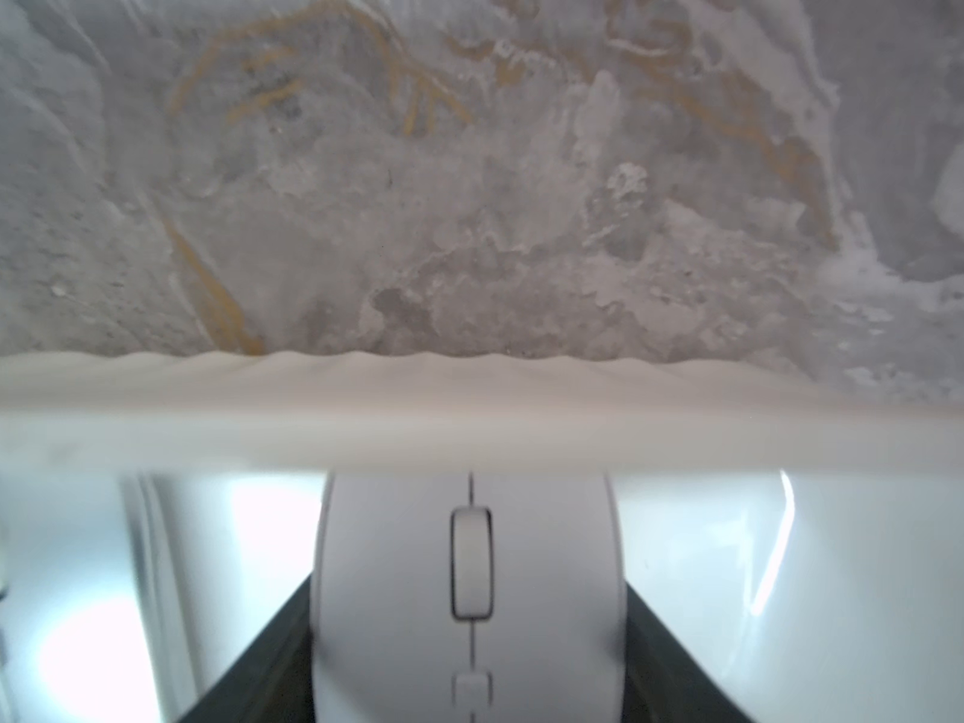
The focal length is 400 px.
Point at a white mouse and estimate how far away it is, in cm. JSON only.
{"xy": [468, 593], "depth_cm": 6.7}
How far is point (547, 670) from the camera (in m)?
0.067
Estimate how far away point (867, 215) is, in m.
0.099
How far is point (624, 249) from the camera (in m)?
0.099
